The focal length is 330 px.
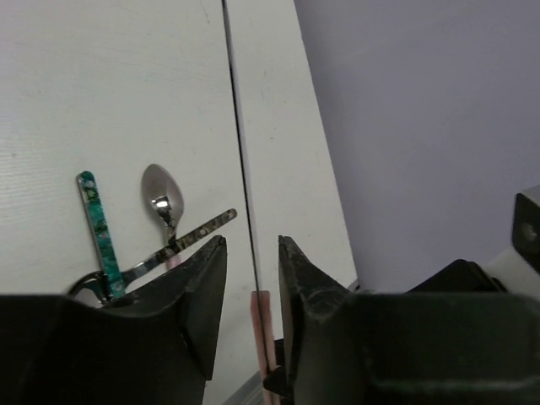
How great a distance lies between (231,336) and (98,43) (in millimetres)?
342

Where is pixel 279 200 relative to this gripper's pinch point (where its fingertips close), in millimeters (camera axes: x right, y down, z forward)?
(30, -25, 363)

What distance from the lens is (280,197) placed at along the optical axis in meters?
0.514

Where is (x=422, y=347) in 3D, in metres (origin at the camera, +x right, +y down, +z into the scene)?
(0.015, 0.013, 0.031)

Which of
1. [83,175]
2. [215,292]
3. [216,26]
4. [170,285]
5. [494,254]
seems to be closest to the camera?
[170,285]

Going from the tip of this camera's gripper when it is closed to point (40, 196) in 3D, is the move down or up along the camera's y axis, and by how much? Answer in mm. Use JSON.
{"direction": "up", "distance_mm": 24}

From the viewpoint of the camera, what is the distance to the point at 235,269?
1.361 ft

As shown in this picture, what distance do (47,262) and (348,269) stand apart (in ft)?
1.751

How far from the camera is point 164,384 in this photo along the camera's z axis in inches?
2.72

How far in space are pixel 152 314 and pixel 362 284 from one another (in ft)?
2.419

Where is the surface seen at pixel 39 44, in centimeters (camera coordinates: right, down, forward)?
(-18.7, -13.5, 27.3)

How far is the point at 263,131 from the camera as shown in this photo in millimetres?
507

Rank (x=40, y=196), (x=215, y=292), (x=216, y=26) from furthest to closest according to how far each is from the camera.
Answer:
(x=216, y=26) → (x=40, y=196) → (x=215, y=292)

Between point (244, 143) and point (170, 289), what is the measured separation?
0.395 m

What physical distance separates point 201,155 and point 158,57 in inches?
4.64

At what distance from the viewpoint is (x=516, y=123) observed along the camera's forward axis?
535 mm

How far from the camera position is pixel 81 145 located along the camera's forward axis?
0.945 ft

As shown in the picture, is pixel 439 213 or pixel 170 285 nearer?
pixel 170 285

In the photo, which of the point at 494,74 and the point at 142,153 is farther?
the point at 494,74

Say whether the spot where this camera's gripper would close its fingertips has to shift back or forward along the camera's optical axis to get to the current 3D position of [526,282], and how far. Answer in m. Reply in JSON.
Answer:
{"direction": "forward", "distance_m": 0.020}

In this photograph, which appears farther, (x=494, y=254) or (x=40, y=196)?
(x=494, y=254)

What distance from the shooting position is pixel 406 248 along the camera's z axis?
67.2 centimetres

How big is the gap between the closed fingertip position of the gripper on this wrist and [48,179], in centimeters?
20.7

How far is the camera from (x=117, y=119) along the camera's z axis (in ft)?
1.046

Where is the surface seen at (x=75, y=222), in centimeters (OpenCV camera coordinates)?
(-15.7, 1.4, 27.5)

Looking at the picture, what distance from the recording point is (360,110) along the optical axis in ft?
2.223

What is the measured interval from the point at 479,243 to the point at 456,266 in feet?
1.679
